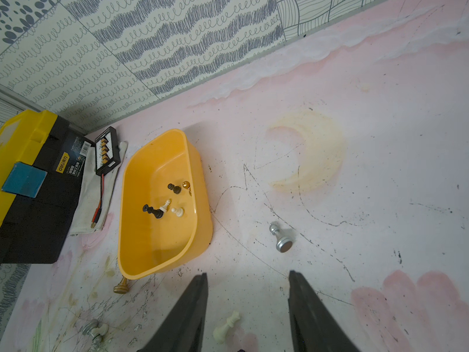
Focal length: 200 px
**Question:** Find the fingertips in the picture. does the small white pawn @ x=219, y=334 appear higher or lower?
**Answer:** Lower

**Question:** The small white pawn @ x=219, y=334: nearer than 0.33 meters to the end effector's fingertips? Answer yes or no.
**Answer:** Yes

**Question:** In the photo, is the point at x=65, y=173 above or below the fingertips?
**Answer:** Above

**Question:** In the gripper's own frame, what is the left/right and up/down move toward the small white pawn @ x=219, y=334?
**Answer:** Left: 0.035 meters; down: 0.215 meters

